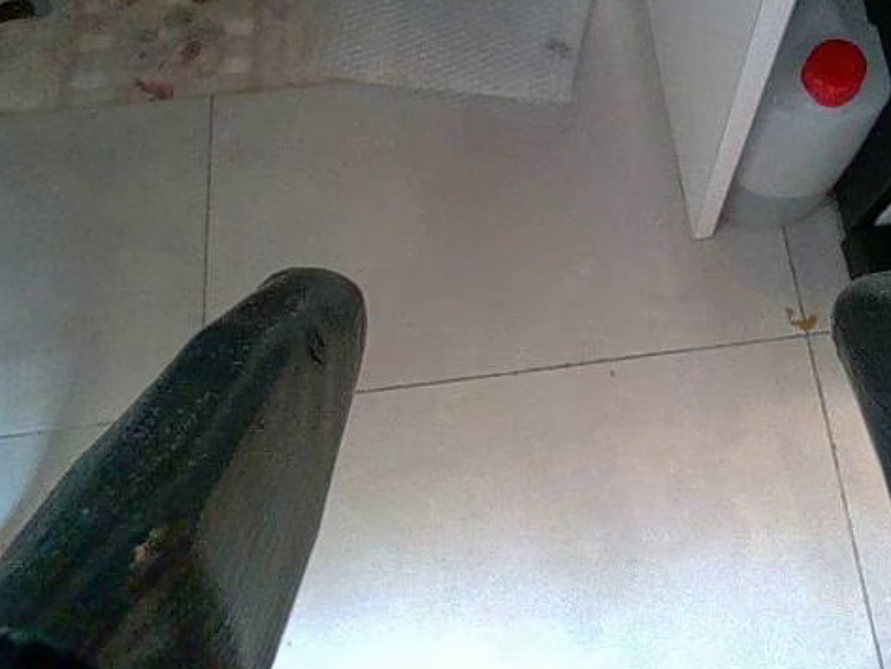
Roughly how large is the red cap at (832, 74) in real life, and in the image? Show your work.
True size: about 4.2 cm
Opposite edges: (811, 96), (858, 49)
Size in the image = sqrt((858 - 811)^2 + (96 - 49)^2) = 66 px
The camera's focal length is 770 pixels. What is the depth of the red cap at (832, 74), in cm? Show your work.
Depth = focal length * true size / size in the image = 770 * 4.2 / 66 = 49.0 cm
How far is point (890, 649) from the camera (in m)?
0.614
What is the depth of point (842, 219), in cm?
70.7
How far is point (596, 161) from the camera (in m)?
0.760
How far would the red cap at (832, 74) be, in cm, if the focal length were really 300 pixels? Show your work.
Depth = focal length * true size / size in the image = 300 * 4.2 / 66 = 19.1 cm
